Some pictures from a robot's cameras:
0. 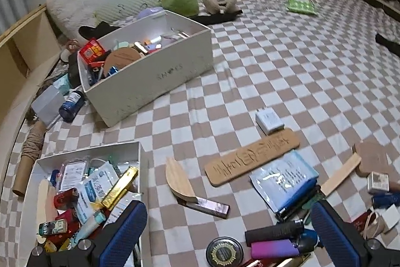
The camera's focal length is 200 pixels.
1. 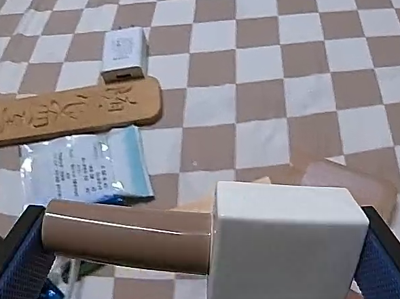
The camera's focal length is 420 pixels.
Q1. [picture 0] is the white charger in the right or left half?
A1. Right

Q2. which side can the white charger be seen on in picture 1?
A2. Left

